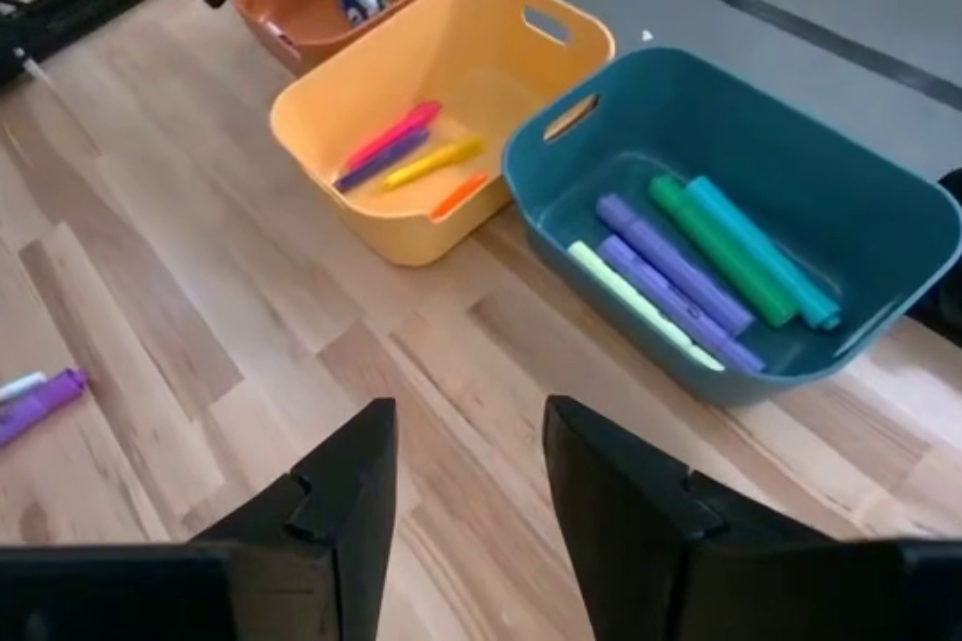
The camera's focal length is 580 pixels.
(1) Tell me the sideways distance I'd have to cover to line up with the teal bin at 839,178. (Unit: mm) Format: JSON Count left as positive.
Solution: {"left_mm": -218}
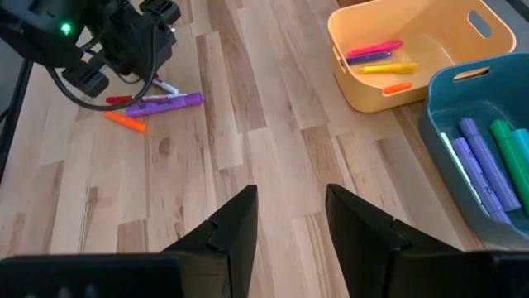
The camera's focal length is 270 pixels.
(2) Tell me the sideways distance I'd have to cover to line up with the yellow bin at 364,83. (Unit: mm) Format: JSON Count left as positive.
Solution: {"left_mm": -101}
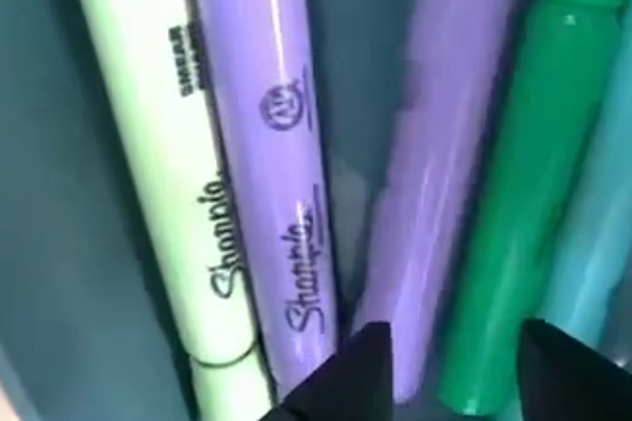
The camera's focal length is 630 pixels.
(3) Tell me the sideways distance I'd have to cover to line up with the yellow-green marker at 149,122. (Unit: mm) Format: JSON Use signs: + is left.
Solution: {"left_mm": 54}
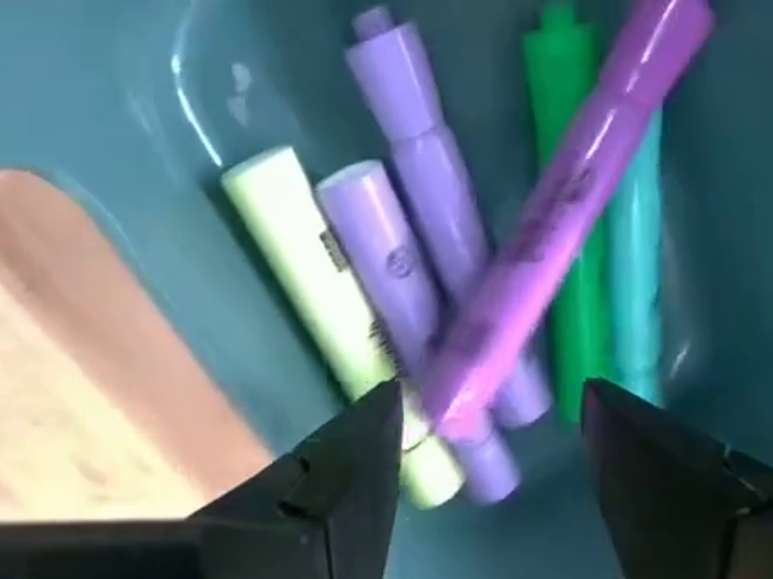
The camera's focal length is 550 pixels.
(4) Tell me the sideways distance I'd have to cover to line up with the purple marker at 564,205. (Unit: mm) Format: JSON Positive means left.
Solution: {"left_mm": -19}
